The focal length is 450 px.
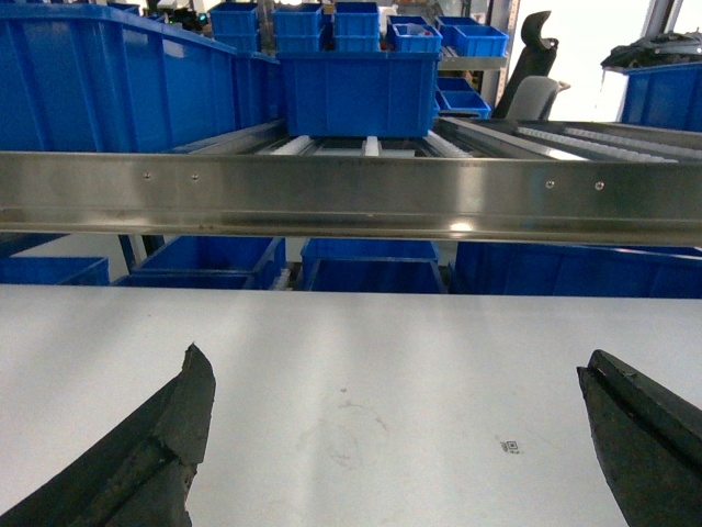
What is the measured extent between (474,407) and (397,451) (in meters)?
0.09

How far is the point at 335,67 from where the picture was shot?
0.90 meters

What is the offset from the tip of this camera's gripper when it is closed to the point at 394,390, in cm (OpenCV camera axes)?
(2.5, 9.5, 34.4)

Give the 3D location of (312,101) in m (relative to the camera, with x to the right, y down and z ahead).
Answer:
(-0.102, -0.361, 0.933)

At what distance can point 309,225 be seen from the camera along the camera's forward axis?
54.7 cm

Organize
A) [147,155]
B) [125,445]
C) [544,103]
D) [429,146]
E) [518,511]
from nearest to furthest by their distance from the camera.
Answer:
[125,445] → [518,511] → [147,155] → [429,146] → [544,103]

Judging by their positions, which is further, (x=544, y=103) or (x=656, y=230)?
(x=544, y=103)

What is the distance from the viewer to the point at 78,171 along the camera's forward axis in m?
0.51

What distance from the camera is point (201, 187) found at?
1.716 ft

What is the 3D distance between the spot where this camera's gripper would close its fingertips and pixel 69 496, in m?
0.06

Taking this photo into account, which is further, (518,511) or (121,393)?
(121,393)

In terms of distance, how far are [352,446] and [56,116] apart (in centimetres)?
49.9

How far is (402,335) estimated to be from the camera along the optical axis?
524 millimetres

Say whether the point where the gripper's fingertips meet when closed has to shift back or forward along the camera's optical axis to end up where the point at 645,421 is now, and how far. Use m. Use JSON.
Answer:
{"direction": "back", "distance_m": 0.021}

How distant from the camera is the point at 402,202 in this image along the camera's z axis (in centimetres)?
52.9

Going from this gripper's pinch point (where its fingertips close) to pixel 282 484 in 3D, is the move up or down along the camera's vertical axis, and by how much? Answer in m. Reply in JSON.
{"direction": "down", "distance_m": 0.146}

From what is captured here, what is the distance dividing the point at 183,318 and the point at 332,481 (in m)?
0.30

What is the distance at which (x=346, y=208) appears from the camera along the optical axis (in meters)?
0.54

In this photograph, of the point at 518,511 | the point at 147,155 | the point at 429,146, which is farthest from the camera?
the point at 429,146

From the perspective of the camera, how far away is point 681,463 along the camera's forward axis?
2.79 inches

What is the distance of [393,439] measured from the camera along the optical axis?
1.286 ft

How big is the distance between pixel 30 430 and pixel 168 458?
0.42 m

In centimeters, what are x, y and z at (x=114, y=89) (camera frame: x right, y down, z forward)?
(-28.2, -21.1, 50.7)

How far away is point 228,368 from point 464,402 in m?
0.25

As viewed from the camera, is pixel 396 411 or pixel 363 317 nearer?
pixel 396 411

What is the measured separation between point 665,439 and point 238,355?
0.46 metres

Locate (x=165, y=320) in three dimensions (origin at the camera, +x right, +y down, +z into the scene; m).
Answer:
(-0.242, 0.058, 0.549)
